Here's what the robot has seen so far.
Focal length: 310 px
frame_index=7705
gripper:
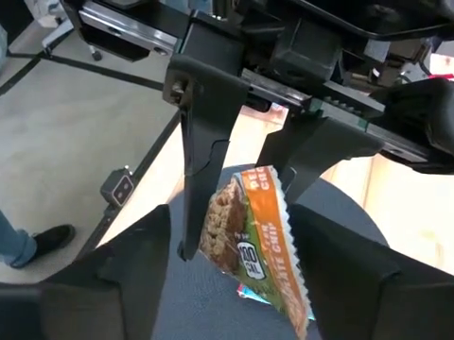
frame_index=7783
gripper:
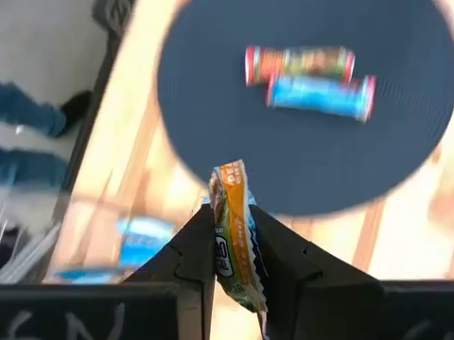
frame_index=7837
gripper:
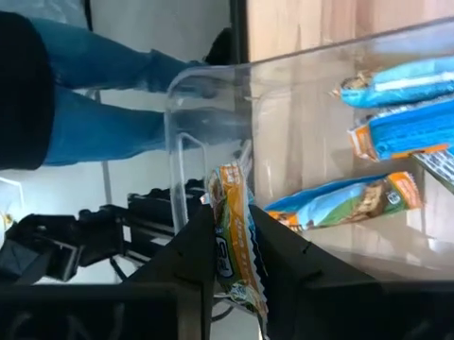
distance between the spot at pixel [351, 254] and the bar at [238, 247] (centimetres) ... 21.2
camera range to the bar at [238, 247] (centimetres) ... 9.3
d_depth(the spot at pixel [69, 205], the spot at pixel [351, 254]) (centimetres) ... 194.7
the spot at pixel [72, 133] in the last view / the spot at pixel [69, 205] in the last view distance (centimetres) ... 178.1
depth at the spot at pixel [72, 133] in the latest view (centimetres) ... 67.7
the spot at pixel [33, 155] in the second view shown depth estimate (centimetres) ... 107.5
